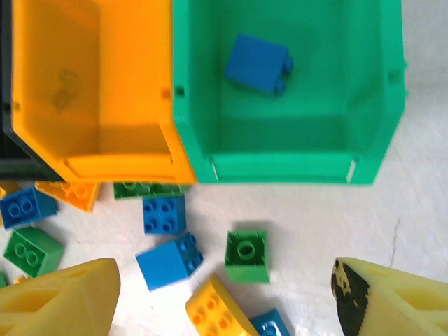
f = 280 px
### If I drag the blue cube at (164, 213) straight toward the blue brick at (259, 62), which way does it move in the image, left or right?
right

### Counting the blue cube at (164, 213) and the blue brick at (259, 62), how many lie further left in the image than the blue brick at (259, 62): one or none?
one

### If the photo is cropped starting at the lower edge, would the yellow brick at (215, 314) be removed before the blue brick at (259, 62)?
yes

